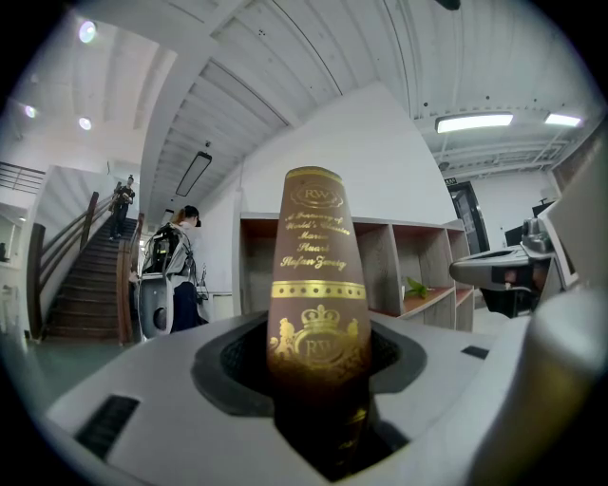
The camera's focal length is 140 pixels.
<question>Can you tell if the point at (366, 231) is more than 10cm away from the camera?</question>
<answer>yes</answer>
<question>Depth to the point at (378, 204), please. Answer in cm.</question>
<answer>Approximately 79.8cm.</answer>
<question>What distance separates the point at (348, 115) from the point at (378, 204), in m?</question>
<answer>I get 0.915m.</answer>
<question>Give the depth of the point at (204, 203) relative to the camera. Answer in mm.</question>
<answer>2477mm from the camera.</answer>
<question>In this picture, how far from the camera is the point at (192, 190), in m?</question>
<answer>The point at (192, 190) sits about 2.317m away.</answer>
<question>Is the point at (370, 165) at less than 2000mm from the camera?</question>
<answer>yes</answer>
